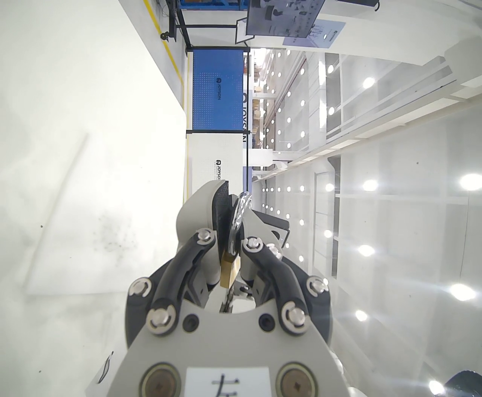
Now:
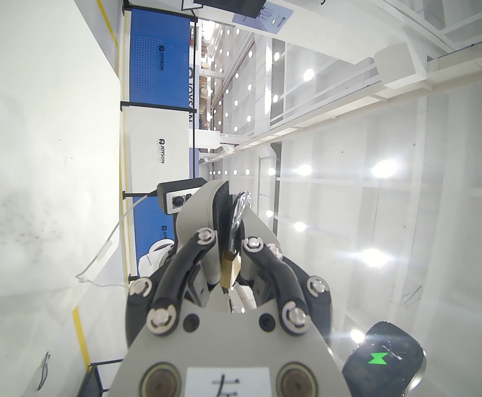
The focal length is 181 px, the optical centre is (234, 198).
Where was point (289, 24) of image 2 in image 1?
[342, 36]
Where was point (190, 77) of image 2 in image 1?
[244, 102]
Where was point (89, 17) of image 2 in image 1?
[160, 62]
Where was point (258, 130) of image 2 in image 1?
[313, 144]
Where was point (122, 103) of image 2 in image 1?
[187, 131]
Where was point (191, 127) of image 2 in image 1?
[245, 147]
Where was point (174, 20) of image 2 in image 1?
[229, 53]
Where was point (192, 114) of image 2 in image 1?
[246, 135]
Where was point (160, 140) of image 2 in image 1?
[217, 161]
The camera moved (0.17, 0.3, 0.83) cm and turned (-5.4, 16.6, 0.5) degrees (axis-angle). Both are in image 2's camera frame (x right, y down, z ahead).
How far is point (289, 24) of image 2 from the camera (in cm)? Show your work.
In image 1: (342, 36)
Lens distortion: too large to triangulate
Estimated depth ≈ 270.2 cm
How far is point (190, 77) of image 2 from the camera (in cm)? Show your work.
In image 1: (244, 102)
Lens distortion: small
Corrected for the turn = (244, 102) rotated by (5.4, -16.6, -0.5) degrees = (189, 76)
Parallax in x = 189 - 190 = -1 px, too small to triangulate
Estimated depth ≈ 281.6 cm
